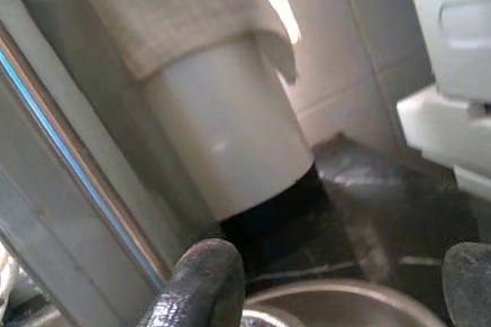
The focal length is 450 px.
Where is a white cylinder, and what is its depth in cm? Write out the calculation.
Pixel: (219, 101)
Endpoints: (195, 53), (268, 198)
Span in the image = sqrt((268 - 195)^2 + (198 - 53)^2) = 162 px
True span ≈ 13.5 cm
Depth = focal length * true span / span in the image = 450 * 13.5 / 162 = 37.5 cm
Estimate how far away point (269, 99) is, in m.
0.400
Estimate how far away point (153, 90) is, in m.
0.354
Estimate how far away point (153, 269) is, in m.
0.295
